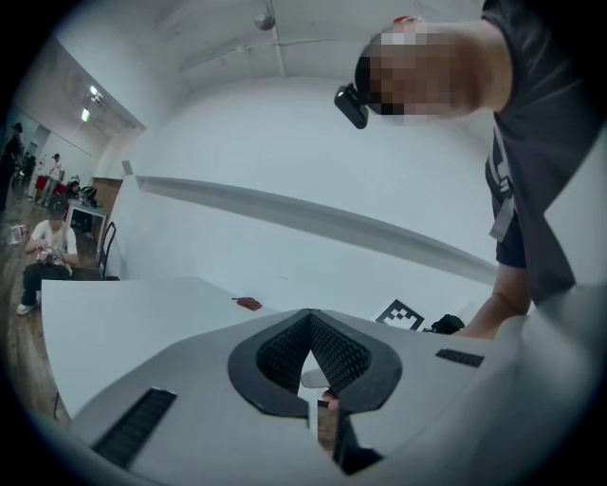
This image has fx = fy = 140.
Can you tell if point (224,218) is closer to the camera than point (347,173)?
[A] Yes
[B] No
B

I want to know how far point (202,271) is from the camera.
[A] 92 centimeters
[B] 190 centimeters
A

Of point (362,287) and point (384,217), which is a longer way from the camera?
[A] point (362,287)
[B] point (384,217)
A

Compute the depth of point (433,252) in camera coordinates.
[A] 117 centimeters
[B] 173 centimeters
[C] 79 centimeters
[D] 53 centimeters
C

Does point (384,150) sit beyond the 45 centimeters mark from the camera?
[A] Yes
[B] No
A

How far from point (347,173) is point (384,150)?
[A] 23 centimeters
[B] 33 centimeters
B

From point (202,271), how far is point (384,217)?
[A] 212 centimeters
[B] 126 centimeters
[C] 74 centimeters
B

